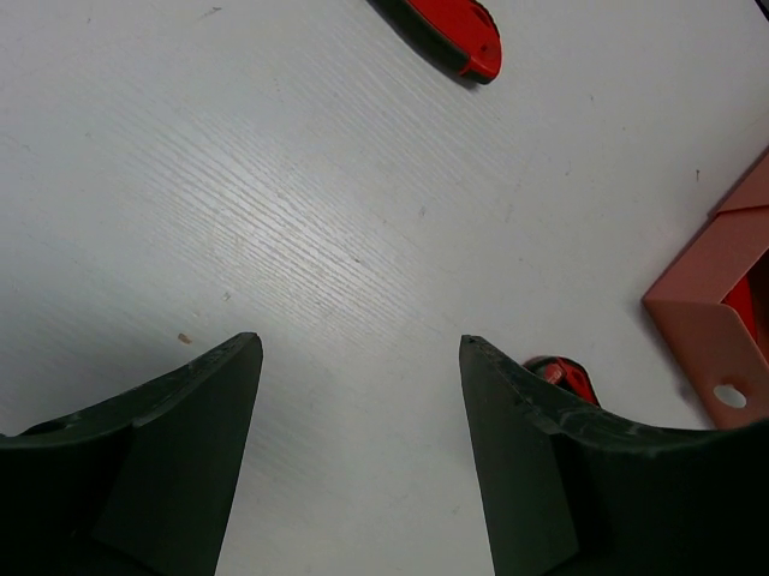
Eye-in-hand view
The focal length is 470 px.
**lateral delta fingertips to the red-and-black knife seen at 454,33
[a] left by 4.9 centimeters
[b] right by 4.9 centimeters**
[b]

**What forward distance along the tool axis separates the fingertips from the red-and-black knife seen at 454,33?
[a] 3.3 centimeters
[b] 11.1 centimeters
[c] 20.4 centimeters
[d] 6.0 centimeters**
[c]

